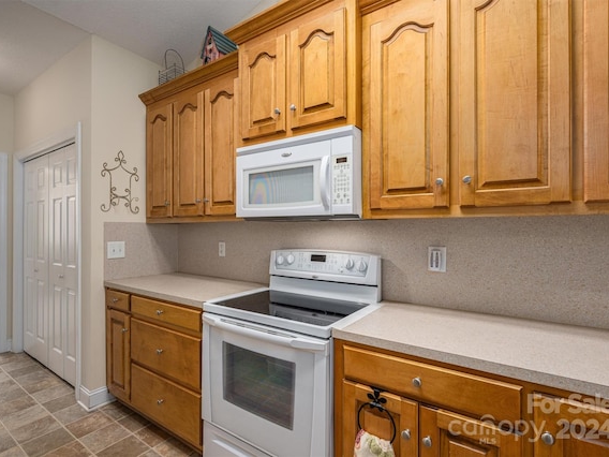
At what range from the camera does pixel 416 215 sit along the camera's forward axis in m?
1.41

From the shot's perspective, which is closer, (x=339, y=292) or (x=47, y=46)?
(x=339, y=292)

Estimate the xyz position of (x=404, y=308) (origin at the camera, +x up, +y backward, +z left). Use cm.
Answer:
(-39, -159, -48)

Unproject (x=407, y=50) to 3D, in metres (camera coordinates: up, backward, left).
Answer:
(0.75, -1.40, -0.44)

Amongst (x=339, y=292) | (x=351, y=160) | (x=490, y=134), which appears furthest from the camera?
(x=339, y=292)

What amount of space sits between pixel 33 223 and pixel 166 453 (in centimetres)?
255

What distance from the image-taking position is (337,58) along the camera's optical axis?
151 centimetres

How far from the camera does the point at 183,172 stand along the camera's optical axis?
228cm

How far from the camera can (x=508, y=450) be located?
0.96 meters

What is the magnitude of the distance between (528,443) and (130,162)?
108 inches

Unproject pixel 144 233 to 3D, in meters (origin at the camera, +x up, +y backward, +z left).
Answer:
(-0.04, -2.57, 1.28)

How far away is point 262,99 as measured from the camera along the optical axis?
1765 millimetres

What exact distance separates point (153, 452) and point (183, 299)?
899 mm

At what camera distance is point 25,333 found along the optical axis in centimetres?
322

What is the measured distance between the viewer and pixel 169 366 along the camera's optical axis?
6.05ft

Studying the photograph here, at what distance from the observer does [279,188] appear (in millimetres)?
1705

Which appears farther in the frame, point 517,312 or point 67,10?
point 67,10

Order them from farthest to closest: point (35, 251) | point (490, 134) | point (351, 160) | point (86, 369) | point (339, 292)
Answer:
1. point (35, 251)
2. point (86, 369)
3. point (339, 292)
4. point (351, 160)
5. point (490, 134)

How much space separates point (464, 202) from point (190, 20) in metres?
2.18

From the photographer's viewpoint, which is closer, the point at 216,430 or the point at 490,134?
the point at 490,134

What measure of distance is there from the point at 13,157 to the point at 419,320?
401 centimetres

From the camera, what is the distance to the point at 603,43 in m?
1.06

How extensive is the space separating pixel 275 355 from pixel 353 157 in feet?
3.05
